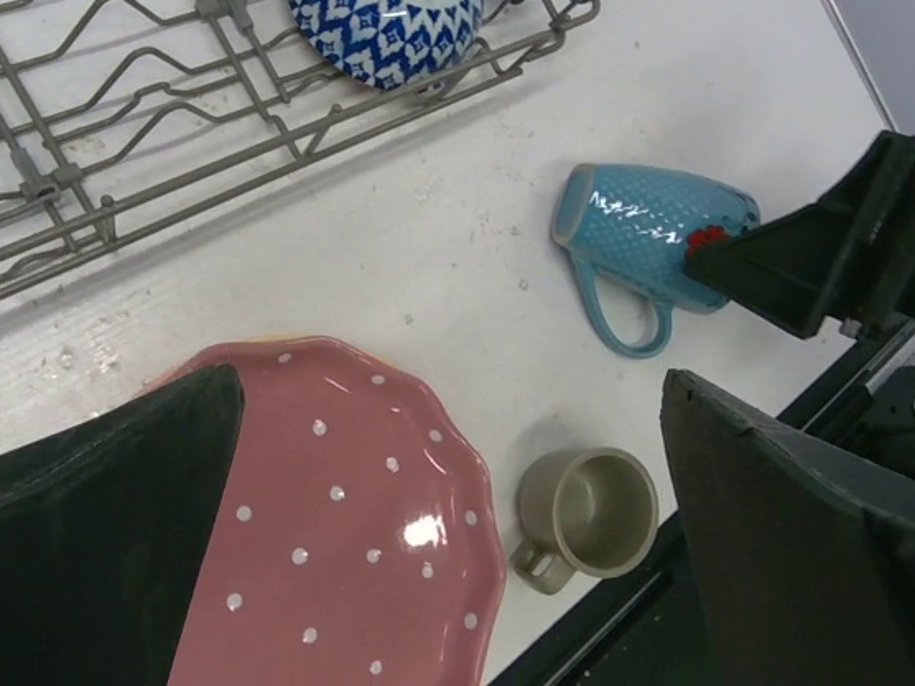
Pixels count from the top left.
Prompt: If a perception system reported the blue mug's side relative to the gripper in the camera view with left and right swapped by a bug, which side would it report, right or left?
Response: left

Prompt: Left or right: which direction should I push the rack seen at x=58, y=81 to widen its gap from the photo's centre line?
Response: left

